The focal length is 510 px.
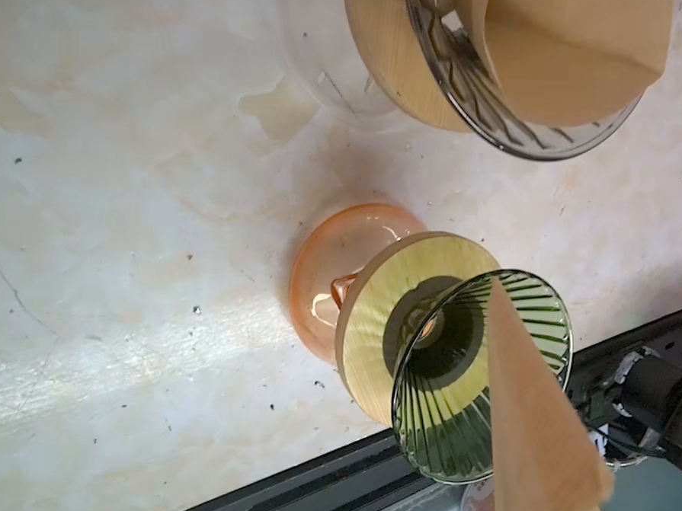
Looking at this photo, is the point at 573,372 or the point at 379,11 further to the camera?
the point at 573,372

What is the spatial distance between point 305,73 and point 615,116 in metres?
0.194

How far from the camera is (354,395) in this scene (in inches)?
10.07

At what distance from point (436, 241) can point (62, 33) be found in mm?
188

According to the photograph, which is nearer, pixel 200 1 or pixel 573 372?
pixel 200 1

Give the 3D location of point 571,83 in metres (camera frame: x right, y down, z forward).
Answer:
(0.084, -0.060, 0.176)

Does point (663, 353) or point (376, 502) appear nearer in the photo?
point (376, 502)

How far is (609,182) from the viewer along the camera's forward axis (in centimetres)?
40.9

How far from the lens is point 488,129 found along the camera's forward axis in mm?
159

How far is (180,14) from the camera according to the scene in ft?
0.962

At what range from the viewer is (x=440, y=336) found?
284 mm

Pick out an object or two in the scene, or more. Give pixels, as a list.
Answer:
- folded brown paper coffee filter [543, 446]
- green ribbed glass dripper [444, 406]

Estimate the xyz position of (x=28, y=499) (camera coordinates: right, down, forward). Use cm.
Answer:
(-15.3, 12.0, 32.8)

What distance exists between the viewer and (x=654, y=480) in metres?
0.536

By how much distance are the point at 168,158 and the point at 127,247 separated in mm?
48

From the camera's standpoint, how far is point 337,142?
330mm

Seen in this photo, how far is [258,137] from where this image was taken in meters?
0.317

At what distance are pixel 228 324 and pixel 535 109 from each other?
0.231 m
